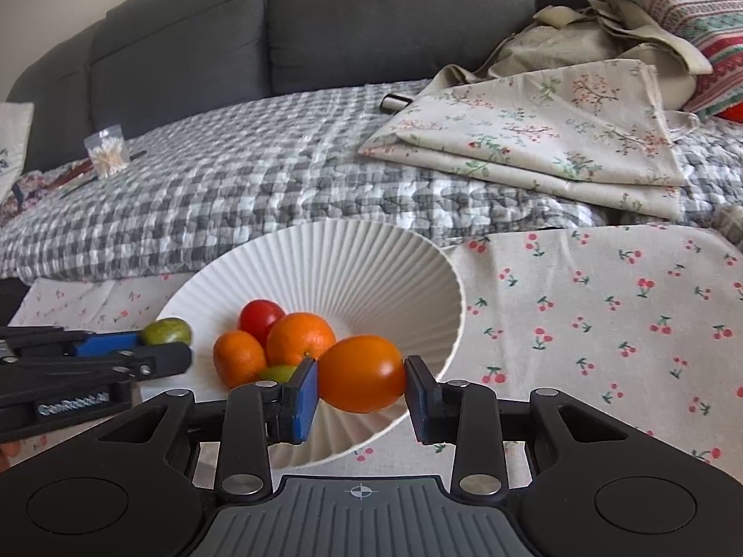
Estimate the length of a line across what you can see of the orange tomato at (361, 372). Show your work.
Actual span ≈ 2.6 cm
Edges: (360, 335), (363, 413)
Apparent span = √((363 − 360)² + (413 − 335)²) = 78 px
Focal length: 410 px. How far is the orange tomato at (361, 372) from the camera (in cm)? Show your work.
Depth = focal length × actual span / apparent span = 410 × 2.6 / 78 = 13.7 cm
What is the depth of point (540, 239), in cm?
28.4
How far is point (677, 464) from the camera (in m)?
0.050
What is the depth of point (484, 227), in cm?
31.3
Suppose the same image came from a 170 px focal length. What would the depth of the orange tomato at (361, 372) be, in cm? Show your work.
Depth = focal length × actual span / apparent span = 170 × 2.6 / 78 = 5.7 cm
